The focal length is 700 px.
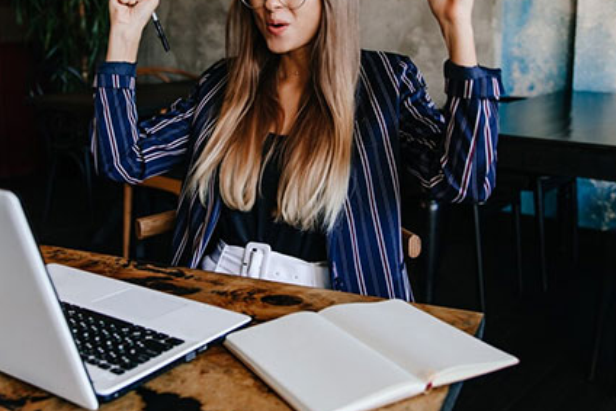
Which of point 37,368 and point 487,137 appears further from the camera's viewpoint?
point 487,137

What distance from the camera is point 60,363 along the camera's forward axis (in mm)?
725

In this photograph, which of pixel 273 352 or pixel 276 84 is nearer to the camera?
pixel 273 352

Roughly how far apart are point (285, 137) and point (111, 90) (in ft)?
1.32

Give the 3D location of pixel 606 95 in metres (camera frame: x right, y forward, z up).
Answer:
(1.39, 3.37, 0.52)

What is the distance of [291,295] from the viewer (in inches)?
43.8

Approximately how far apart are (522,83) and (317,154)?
9.03ft

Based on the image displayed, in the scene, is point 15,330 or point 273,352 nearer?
point 15,330

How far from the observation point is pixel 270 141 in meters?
1.54

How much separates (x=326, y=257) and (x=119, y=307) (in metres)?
0.58

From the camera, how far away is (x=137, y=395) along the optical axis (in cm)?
80

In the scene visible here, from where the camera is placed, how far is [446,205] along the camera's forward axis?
8.02 ft

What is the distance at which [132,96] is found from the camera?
1570 millimetres

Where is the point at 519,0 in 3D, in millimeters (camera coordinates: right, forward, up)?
(1127, 3784, 1098)

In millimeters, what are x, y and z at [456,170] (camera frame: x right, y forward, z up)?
(295, 1425, 71)

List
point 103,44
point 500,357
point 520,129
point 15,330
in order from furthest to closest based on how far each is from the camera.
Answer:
point 103,44
point 520,129
point 500,357
point 15,330

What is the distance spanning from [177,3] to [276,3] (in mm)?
4083

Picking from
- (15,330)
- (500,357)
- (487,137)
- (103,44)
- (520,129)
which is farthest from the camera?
(103,44)

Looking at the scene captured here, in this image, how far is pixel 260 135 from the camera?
1.55 metres

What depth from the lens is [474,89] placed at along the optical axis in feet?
4.39

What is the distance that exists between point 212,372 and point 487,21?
3.37 metres

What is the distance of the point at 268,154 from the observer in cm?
153

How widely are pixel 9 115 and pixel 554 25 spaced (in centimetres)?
398
